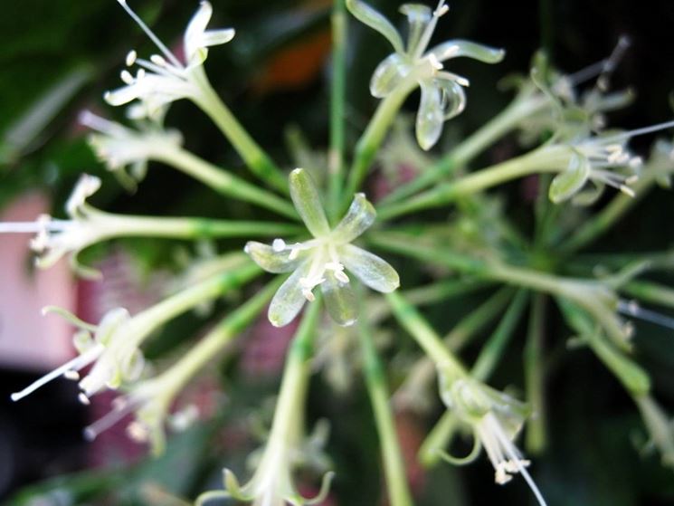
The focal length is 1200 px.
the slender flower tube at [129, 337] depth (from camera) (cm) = 12.9
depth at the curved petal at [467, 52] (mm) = 122
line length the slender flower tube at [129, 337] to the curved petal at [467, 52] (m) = 0.046
